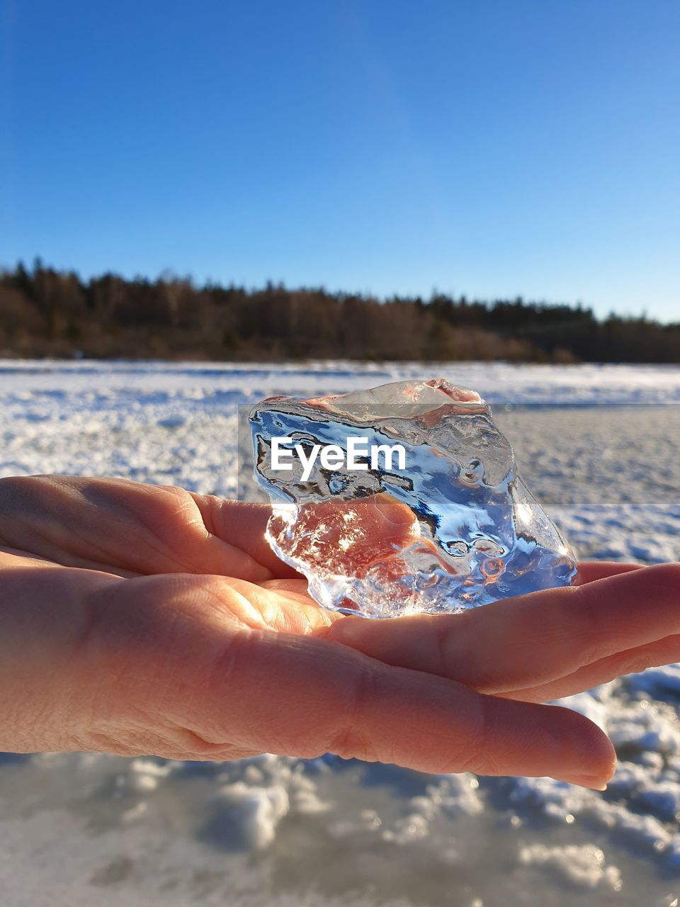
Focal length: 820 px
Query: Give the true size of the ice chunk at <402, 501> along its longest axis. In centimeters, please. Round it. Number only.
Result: 6
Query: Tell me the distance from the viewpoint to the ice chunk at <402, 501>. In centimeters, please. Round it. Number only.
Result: 15
